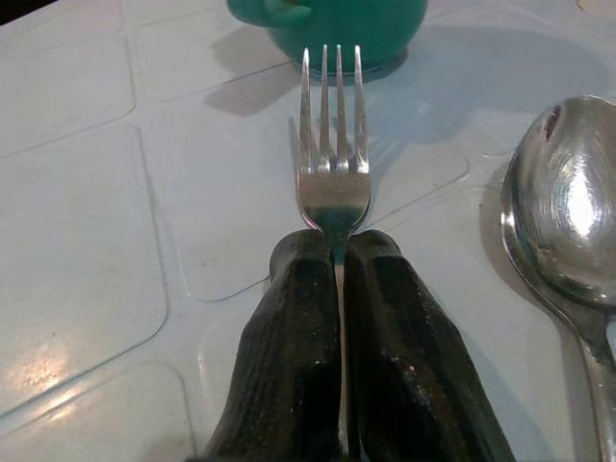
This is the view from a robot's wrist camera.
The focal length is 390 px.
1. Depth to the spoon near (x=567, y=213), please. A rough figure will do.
10 cm
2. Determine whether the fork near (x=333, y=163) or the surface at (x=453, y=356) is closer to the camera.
the surface at (x=453, y=356)
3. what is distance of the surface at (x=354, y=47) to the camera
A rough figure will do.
15 cm
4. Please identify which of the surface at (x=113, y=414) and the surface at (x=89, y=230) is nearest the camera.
the surface at (x=113, y=414)
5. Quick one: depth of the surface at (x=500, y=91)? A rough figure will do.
17 cm
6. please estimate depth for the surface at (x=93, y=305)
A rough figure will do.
11 cm
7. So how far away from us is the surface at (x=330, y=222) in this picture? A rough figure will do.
12 cm
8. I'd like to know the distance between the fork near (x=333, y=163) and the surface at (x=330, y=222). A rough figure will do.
2 cm
